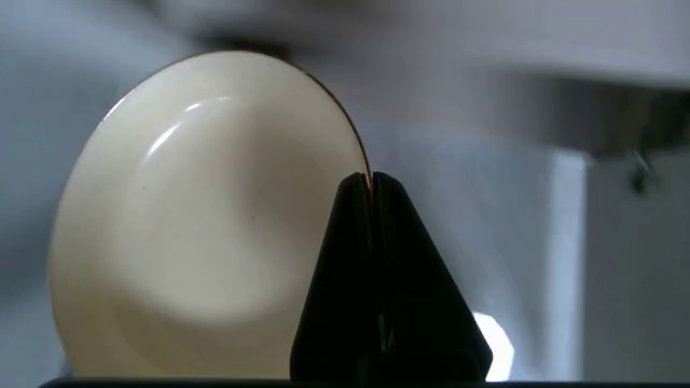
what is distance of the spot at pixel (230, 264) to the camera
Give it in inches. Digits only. 6.3
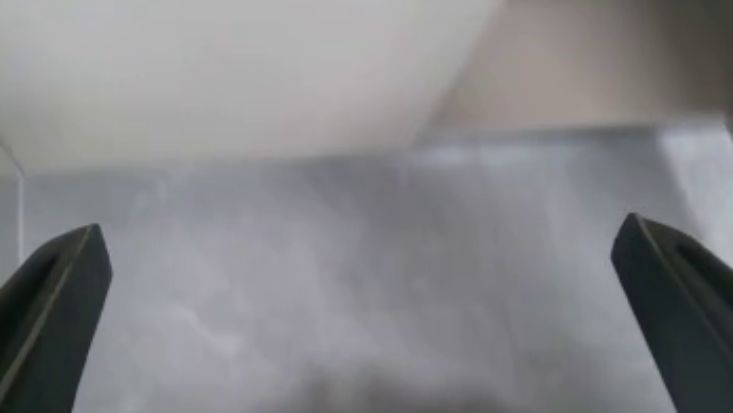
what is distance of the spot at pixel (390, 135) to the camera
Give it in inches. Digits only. 28.1
